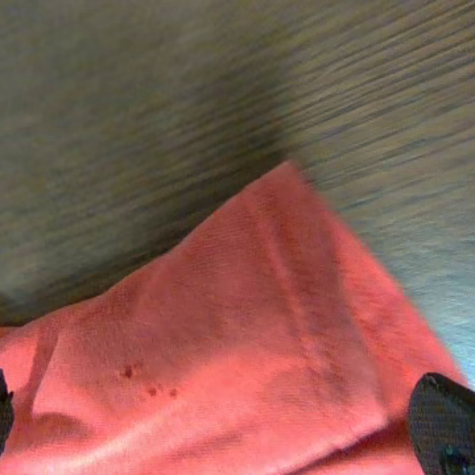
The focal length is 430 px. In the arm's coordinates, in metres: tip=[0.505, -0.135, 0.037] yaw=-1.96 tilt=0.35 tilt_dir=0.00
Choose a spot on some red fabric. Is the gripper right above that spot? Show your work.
Red fabric: pixel (238, 364)
Where the gripper would land: (218, 364)
Offset right in the image ≈ 0.004 m
Offset up in the image ≈ 0.000 m
Image right, in the arm's axes = (cos(yaw), sin(yaw)) = (cos(-1.96), sin(-1.96)) = (-0.379, -0.925)
Image up, in the arm's axes = (-sin(yaw), cos(yaw)) = (0.925, -0.379)
Move = offset right · image right + offset up · image up = 0.004 · (-0.379, -0.925) + 0.000 · (0.925, -0.379) = (-0.002, -0.004) m
Goal = tip + move = (0.505, -0.135) + (-0.002, -0.004) = (0.503, -0.139) m
Length of the move = √((-0.002)² + (-0.004)²) = 0.004 m
Lined up (within 0.02 m)? 0.004 < 0.02, so yes
